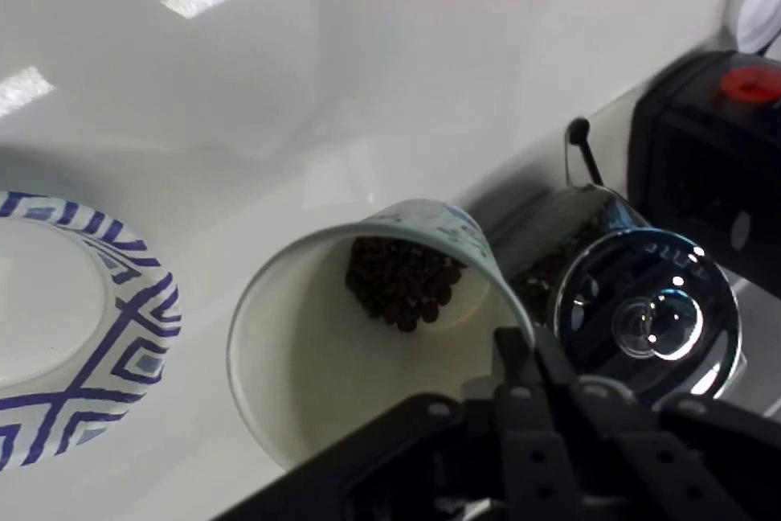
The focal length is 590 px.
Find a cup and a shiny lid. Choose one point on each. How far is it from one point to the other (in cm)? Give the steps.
Cup: pixel (325, 364), depth: about 20.5 cm
Shiny lid: pixel (647, 306), depth: about 36.6 cm
Difference in the image plane: about 17.4 cm
Depth difference = 36.6 - 20.5 = 16.1 cm
Total distance = sqrt(difference in the image plane^2 + depth difference^2) = sqrt(17.4^2 + 16.1^2) = 23.7 cm
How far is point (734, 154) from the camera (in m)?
0.434
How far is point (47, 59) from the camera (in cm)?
24.0
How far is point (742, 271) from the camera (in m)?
0.488
